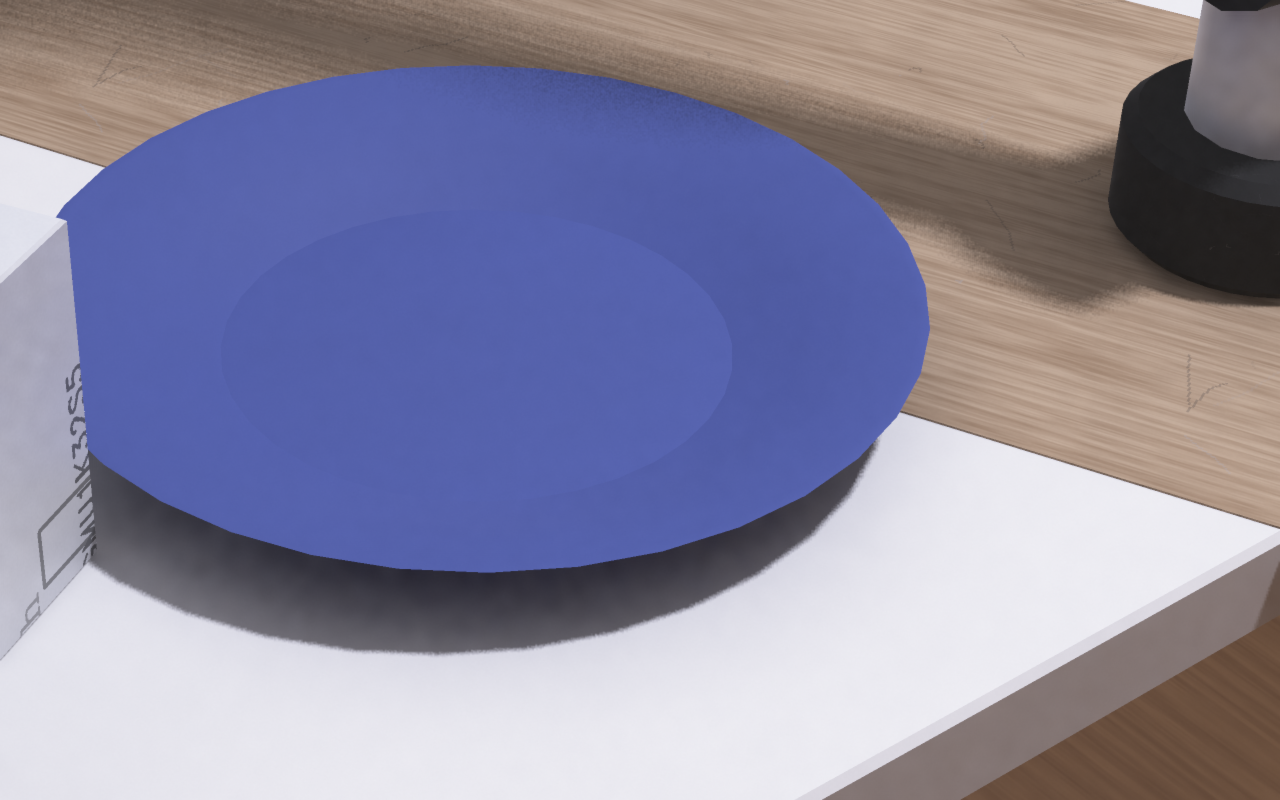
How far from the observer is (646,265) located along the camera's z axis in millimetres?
764

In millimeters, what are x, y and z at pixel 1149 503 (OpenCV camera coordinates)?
(123, 25, 695)

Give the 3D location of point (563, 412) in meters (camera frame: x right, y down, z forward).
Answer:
(-0.019, 0.003, 0.708)

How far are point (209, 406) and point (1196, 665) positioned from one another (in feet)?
3.569

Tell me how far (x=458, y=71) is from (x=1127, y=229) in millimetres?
192

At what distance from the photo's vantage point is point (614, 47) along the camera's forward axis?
0.869 metres

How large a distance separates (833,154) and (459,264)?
0.125 m

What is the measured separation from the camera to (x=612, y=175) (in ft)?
2.587

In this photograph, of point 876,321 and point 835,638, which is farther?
point 876,321

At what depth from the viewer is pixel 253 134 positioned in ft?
2.571

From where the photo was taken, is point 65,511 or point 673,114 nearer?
point 65,511

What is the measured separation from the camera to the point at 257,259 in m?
0.756

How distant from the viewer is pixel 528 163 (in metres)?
0.793

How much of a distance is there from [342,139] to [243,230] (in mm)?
46

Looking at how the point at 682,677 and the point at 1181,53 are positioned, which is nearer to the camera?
the point at 682,677

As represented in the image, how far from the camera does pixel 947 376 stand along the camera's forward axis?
0.734m

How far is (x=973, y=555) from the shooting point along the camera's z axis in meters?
0.676

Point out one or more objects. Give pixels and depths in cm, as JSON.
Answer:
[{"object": "plate", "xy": [485, 318], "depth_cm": 74.0}]
